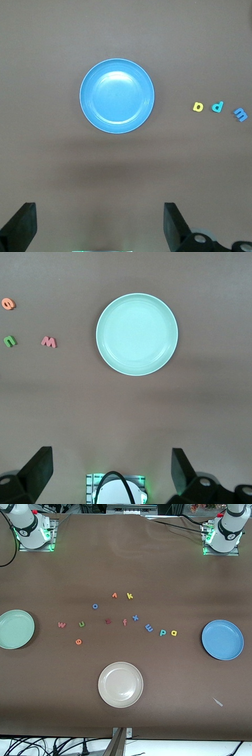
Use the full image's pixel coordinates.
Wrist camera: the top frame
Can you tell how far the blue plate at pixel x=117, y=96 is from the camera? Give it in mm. 588 mm.
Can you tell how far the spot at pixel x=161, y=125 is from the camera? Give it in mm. 615 mm.
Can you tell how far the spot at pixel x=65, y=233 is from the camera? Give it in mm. 662 mm.
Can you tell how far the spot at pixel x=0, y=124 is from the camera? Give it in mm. 595 mm.
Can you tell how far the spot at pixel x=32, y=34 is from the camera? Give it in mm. 557 mm.
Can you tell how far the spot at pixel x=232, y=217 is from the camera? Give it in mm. 673 mm.
